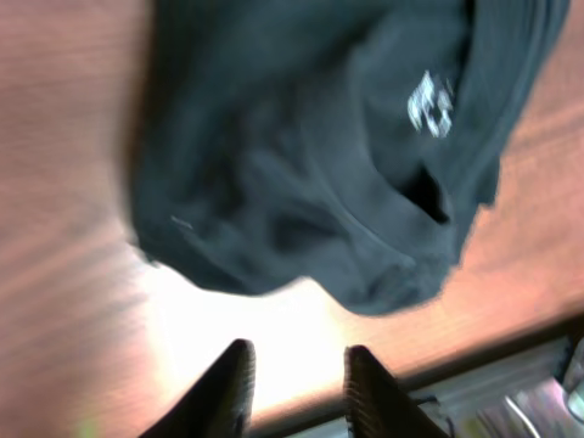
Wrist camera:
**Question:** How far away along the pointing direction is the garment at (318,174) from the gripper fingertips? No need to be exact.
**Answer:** ~7 cm.

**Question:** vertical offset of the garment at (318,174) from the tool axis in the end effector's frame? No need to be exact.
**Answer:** Up: 2 cm.

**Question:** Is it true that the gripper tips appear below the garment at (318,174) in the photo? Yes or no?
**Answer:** Yes.

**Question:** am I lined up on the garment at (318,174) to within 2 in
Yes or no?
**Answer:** Yes.

